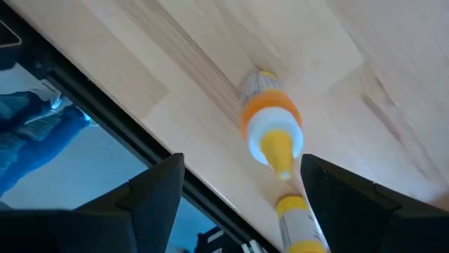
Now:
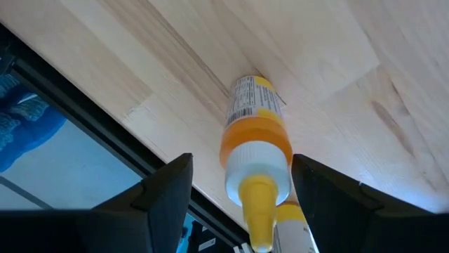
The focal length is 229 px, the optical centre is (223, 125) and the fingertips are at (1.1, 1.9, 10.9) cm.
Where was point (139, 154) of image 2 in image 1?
[156, 152]
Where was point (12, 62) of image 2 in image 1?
[50, 68]
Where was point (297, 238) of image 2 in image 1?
[301, 223]
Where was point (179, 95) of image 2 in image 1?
[194, 94]
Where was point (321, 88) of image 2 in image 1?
[317, 83]
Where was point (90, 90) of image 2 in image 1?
[114, 92]
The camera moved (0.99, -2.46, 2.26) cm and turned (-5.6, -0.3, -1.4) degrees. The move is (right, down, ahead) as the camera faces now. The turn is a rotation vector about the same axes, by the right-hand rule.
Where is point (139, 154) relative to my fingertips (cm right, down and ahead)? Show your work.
Same point in image 1: (156, 152)
Lens distortion: small
With the camera's turn undone = (156, 152) rotated by (5.6, 0.3, 1.4) degrees = (157, 128)
Disparity in y = 128 − 154 = -26 px
Pixels from centre = 128 − 125 = 3 px
Depth = (focal length × move down − pixels from centre × move ahead) ÷ disparity = (229 × (-2.46) − 3 × 2.26) ÷ (-26) = (-563.34 − 6.78) ÷ (-26) = -570.12 ÷ (-26) = 21.9 cm
Right of the camera = (x − centre x) × depth ÷ focal length = (139 − 223) × 21.9 ÷ 229 = -8.0 cm
Down from the camera = (y − centre y) × depth ÷ focal length = (154 − 125) × 21.9 ÷ 229 = 2.8 cm
Offset = (right, down, depth) − fingertips = (-8.0, 2.8, 21.9) − (1.1, 1.9, 10.9) = (-9.1, 0.9, 11.0) cm
Between the fingers? no
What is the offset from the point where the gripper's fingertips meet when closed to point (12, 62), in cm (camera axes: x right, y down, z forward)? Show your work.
Same point in image 1: (50, 68)
Lens distortion: small
With the camera's turn undone = (50, 68) rotated by (5.6, 0.3, 1.4) degrees = (48, 39)
Disparity in x = 48 − 12 = 36 px
Pixels from centre = 48 − 223 = -175 px
Depth = (focal length × move right − pixels from centre × move ahead) ÷ disparity = (229 × 0.99 − (-175) × 2.26) ÷ 36 = (226.71 − (-395.5)) ÷ 36 = 622.21 ÷ 36 = 17.3 cm
Right of the camera ≈ -16.1 cm
Down from the camera ≈ -4.8 cm
Offset = (right, down, depth) − fingertips = (-16.1, -4.8, 17.3) − (1.1, 1.9, 10.9) = (-17.2, -6.7, 6.4) cm
Between the fingers? no
